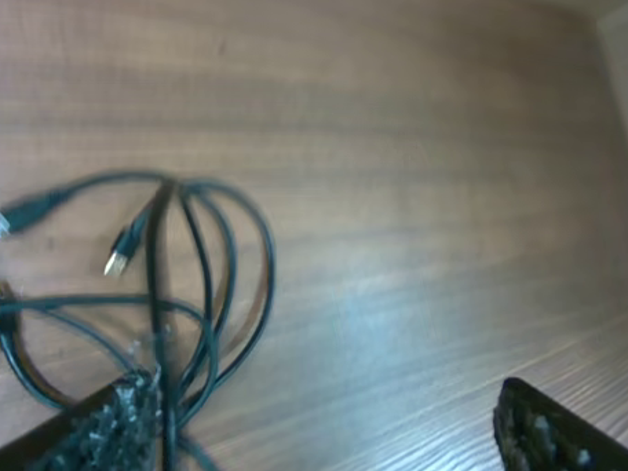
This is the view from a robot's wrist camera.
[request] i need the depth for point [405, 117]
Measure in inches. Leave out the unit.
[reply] 18.9
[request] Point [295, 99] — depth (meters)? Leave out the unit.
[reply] 0.410
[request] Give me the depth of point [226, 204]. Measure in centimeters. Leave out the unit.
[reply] 35.4
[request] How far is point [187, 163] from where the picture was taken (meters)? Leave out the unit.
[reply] 0.345
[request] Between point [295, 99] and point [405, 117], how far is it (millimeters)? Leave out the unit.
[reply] 135
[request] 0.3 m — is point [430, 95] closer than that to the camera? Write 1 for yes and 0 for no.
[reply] 0
